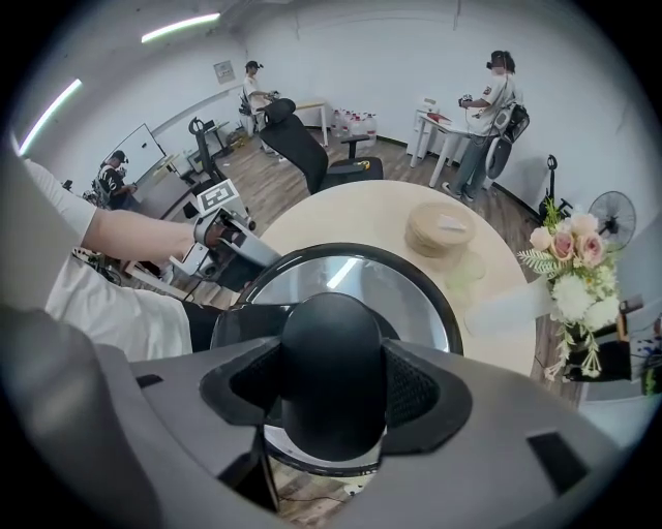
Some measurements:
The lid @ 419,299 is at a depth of 130 millimeters.
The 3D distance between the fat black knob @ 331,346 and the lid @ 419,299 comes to 91 millimeters.
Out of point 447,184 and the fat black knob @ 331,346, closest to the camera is the fat black knob @ 331,346.
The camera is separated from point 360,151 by 2239 millimeters.
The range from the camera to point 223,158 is 2755 millimeters.
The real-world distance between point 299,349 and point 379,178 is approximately 1279 millimeters.
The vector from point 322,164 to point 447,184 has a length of 1735 millimeters.
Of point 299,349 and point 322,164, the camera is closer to point 299,349.
